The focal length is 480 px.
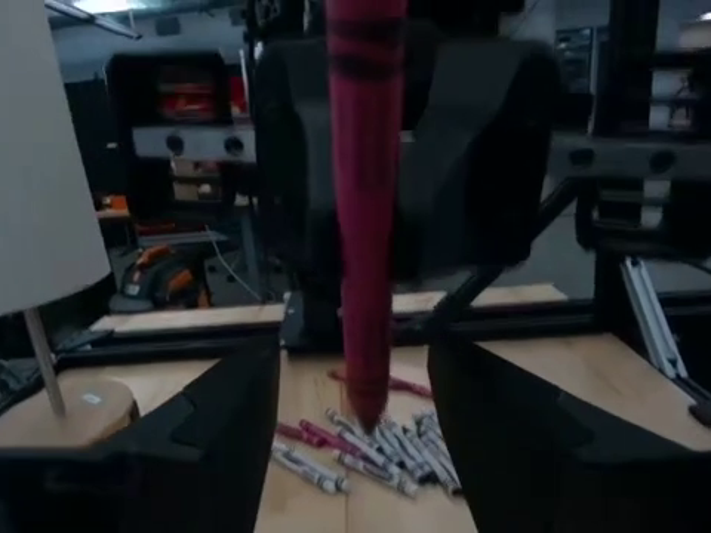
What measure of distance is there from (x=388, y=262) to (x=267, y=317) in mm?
667

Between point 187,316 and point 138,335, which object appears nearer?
point 138,335

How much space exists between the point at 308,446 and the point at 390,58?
432 mm

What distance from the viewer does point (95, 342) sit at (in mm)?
662

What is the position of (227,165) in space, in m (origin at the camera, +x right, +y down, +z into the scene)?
(-0.044, -0.035, 0.161)

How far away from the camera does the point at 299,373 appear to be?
1.886 feet

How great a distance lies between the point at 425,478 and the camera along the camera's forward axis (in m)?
0.392

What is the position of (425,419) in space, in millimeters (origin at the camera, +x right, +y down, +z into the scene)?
(66, 146, 462)

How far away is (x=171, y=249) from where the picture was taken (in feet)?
7.905

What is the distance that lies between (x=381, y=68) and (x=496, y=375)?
0.173ft

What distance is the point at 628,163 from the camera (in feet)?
0.450

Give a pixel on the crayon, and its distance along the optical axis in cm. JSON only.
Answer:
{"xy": [362, 222], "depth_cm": 7.1}

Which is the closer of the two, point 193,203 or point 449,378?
point 449,378

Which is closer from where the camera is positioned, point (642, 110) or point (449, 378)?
point (449, 378)

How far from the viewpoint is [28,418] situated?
1.481 feet

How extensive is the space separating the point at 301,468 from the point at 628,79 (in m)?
0.372

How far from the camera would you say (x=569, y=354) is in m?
0.579

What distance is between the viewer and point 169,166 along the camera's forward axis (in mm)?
164
